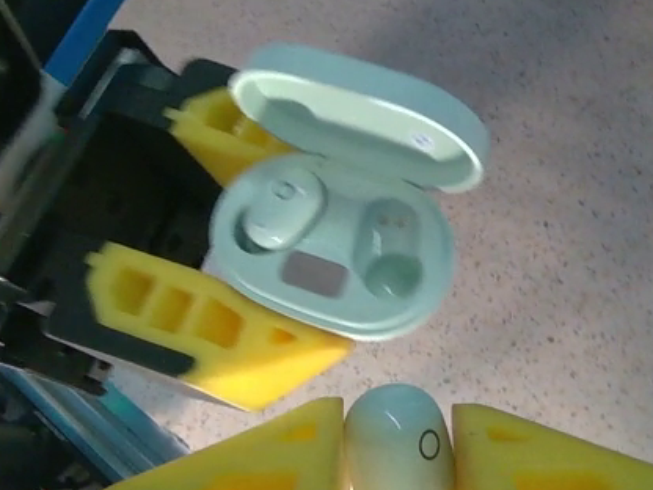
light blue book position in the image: not in the image
depth at the point at 330,421: 8.4 cm
the tiny pale mint-white plastic earbud at 399,467 to the point at 620,145 dist: 36.1 cm
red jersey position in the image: not in frame
